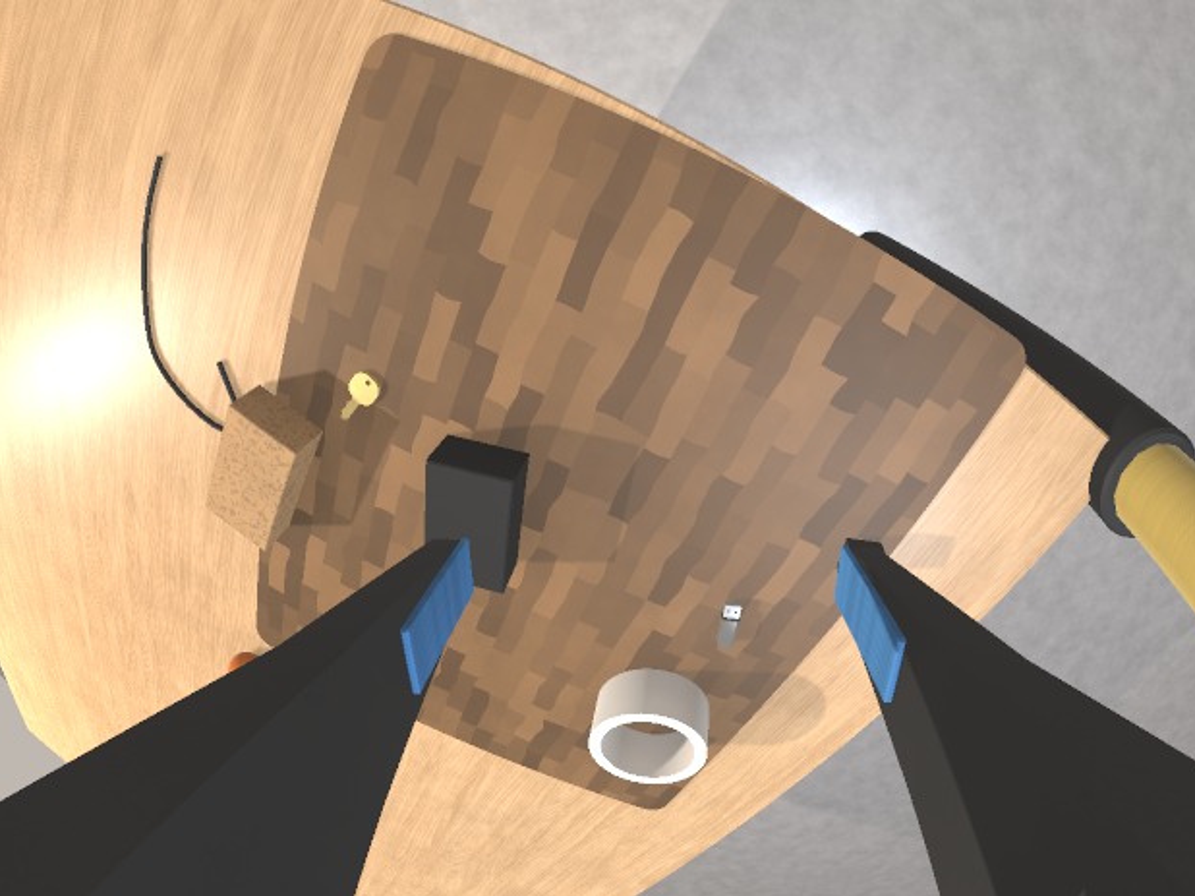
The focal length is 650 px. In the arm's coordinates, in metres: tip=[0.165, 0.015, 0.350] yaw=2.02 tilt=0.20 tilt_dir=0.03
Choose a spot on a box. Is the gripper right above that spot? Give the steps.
Box: pixel (262, 465)
Going straight down, the gripper lands at: (699, 279)
Offset right in the image ~ -0.299 m
Offset up in the image ~ -0.119 m
Image right, in the arm's axes = (cos(yaw), sin(yaw)) = (cos(2.02), sin(2.02)) = (-0.434, 0.901)
Image up, in the arm's axes = (-sin(yaw), cos(yaw)) = (-0.901, -0.434)
Move = offset right * image right + offset up * image up = -0.299 * (-0.434, 0.901) + (-0.119) * (-0.901, -0.434) = (0.237, -0.218) m
New position = tip + move = (0.165, 0.015) + (0.237, -0.218) = (0.402, -0.203) m
Distance to move = sqrt(0.237**2 + (-0.218)**2) = 0.322 m
Lined up (within 0.02 m)? 0.322 >= 0.02, so no
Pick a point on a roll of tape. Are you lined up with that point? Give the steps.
Roll of tape: pixel (656, 705)
Going straight down, the gripper lands at: (699, 279)
Offset right in the image ~ -0.016 m
Offset up in the image ~ -0.305 m
Image right, in the arm's axes = (cos(yaw), sin(yaw)) = (cos(2.02), sin(2.02)) = (-0.434, 0.901)
Image up, in the arm's axes = (-sin(yaw), cos(yaw)) = (-0.901, -0.434)
Move = offset right * image right + offset up * image up = -0.016 * (-0.434, 0.901) + (-0.305) * (-0.901, -0.434) = (0.282, 0.118) m
New position = tip + move = (0.165, 0.015) + (0.282, 0.118) = (0.447, 0.133) m
Distance to move = sqrt(0.282**2 + 0.118**2) = 0.306 m
Lined up (within 0.02 m)? 0.306 >= 0.02, so no
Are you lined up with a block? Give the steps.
Block: pixel (478, 504)
Going straight down, the gripper lands at: (699, 279)
Offset right in the image ~ -0.130 m
Offset up in the image ~ -0.135 m
Image right, in the arm's axes = (cos(yaw), sin(yaw)) = (cos(2.02), sin(2.02)) = (-0.434, 0.901)
Image up, in the arm's axes = (-sin(yaw), cos(yaw)) = (-0.901, -0.434)
Move = offset right * image right + offset up * image up = -0.130 * (-0.434, 0.901) + (-0.135) * (-0.901, -0.434) = (0.178, -0.059) m
New position = tip + move = (0.165, 0.015) + (0.178, -0.059) = (0.343, -0.044) m
Distance to move = sqrt(0.178**2 + (-0.059)**2) = 0.188 m
Lined up (within 0.02 m)? 0.188 >= 0.02, so no
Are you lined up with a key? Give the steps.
Key: pixel (360, 391)
Going straight down, the gripper lands at: (699, 279)
Offset right in the image ~ -0.224 m
Offset up in the image ~ -0.076 m
Image right, in the arm's axes = (cos(yaw), sin(yaw)) = (cos(2.02), sin(2.02)) = (-0.434, 0.901)
Image up, in the arm's axes = (-sin(yaw), cos(yaw)) = (-0.901, -0.434)
Move = offset right * image right + offset up * image up = -0.224 * (-0.434, 0.901) + (-0.076) * (-0.901, -0.434) = (0.166, -0.169) m
New position = tip + move = (0.165, 0.015) + (0.166, -0.169) = (0.331, -0.154) m
Distance to move = sqrt(0.166**2 + (-0.169)**2) = 0.237 m
Lined up (within 0.02 m)? 0.237 >= 0.02, so no
